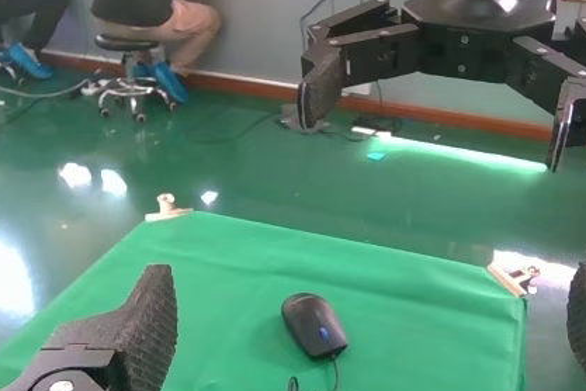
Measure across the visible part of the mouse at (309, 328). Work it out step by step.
True size ≈ 6.2 cm
Edge pixels: (294, 341), (333, 309)
Apparent size = √((333 − 294)² + (341 − 309)²) = 50 px
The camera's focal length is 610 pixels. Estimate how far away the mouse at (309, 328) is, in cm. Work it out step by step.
Distance = focal length × true size ÷ apparent size = 610 × 6.2 ÷ 50 = 75.6 cm
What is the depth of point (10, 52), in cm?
379.4
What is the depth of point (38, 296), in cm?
204.1
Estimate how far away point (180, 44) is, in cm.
344.5
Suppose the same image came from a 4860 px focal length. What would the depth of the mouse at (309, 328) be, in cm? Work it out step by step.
Distance = focal length × true size ÷ apparent size = 4860 × 6.2 ÷ 50 = 602.6 cm
